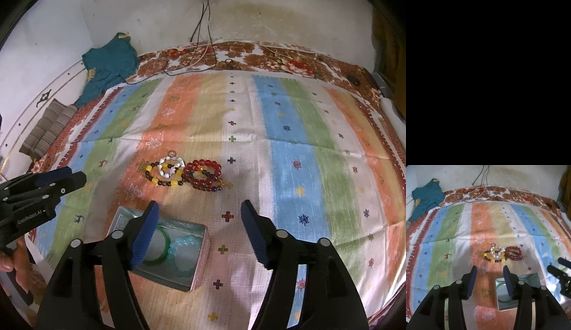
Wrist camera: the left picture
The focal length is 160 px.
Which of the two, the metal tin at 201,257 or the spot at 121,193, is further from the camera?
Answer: the spot at 121,193
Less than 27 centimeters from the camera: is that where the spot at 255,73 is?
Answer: no
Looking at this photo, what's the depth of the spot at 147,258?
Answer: 21.5 centimeters
